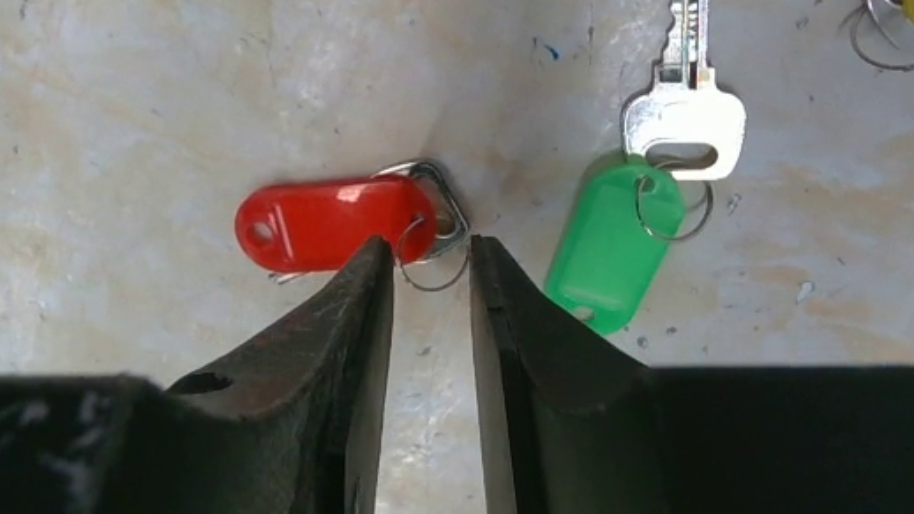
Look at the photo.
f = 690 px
Prompt: Measured directly from the gripper's fingertips, is the red key at x=297, y=228 at most 2 centimeters away?
[A] Yes
[B] No
Response: B

Prompt: To bring the green key at x=606, y=260 to the red key at x=297, y=228, is the motion to the right or to the left in the image?
[A] left
[B] right
Response: A

